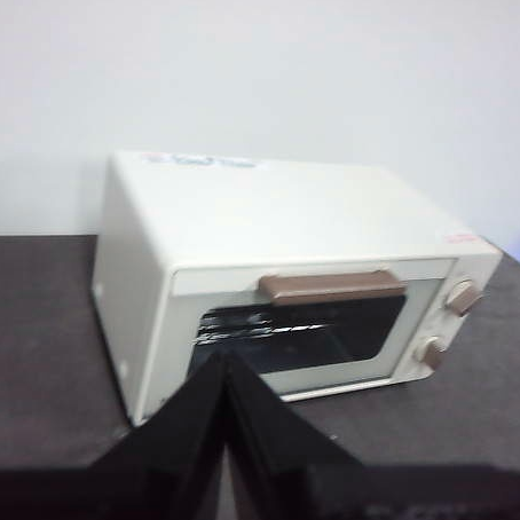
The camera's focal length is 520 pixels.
[request] right of the claw: the oven at pixel x=297, y=284? (Y/N)
[reply] Y
[request] how far ahead along the gripper direction is the oven at pixel x=297, y=284
[reply] Approximately 27.7 cm.
